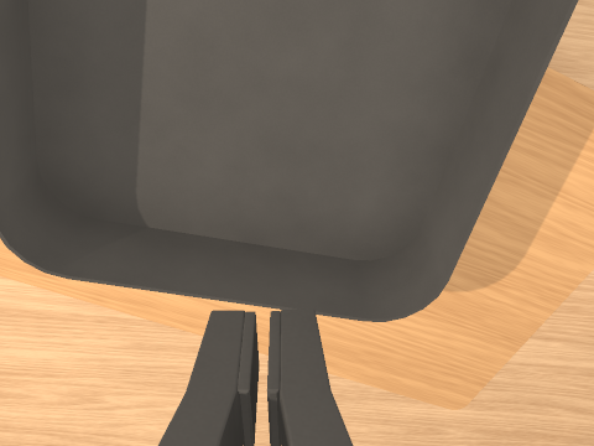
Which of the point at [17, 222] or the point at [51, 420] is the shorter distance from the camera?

the point at [17, 222]

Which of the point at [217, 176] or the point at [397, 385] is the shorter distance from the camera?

the point at [217, 176]

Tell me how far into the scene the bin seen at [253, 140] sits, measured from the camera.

28.2 cm

